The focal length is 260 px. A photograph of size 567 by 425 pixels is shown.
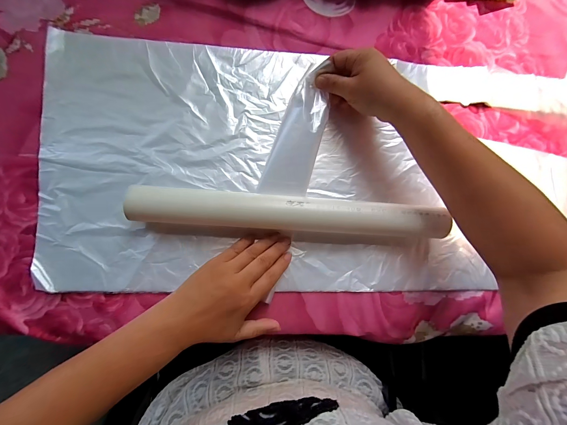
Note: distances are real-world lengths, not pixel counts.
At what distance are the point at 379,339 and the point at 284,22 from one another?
1.402 feet

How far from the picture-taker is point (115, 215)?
0.964 ft

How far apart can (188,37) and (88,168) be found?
7.95 inches

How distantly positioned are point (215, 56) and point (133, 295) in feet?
0.997

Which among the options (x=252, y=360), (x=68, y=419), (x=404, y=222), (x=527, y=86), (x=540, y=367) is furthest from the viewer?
(x=527, y=86)

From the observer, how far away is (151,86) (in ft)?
1.016

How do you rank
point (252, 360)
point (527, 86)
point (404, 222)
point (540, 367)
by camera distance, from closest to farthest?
point (540, 367)
point (404, 222)
point (252, 360)
point (527, 86)

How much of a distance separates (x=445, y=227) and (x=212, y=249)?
27.1cm

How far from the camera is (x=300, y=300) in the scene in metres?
0.308

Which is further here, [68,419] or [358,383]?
[358,383]

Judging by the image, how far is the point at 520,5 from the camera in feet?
1.230

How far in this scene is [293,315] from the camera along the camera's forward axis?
306 mm

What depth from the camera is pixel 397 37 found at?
34.9cm

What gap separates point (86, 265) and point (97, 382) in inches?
4.93

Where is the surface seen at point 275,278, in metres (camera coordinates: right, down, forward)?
(-0.009, 0.073, 0.280)

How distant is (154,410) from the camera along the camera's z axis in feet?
1.066

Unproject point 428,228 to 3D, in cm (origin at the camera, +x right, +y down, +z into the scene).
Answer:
(16.6, 1.8, 29.2)

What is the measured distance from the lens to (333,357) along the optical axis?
344 mm

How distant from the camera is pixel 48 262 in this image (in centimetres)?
27.9

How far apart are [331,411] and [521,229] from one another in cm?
22.2

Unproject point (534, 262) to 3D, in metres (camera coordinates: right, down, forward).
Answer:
(0.203, 0.040, 0.206)

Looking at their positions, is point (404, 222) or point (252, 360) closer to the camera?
point (404, 222)
